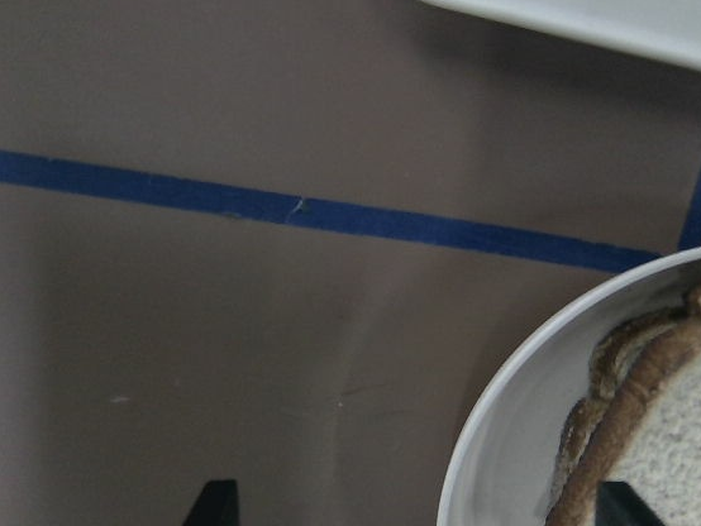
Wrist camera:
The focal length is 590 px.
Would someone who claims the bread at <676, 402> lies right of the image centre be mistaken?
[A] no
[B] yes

A

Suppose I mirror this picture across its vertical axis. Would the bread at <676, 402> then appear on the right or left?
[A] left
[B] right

A

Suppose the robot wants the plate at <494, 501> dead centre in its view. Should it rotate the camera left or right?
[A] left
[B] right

B

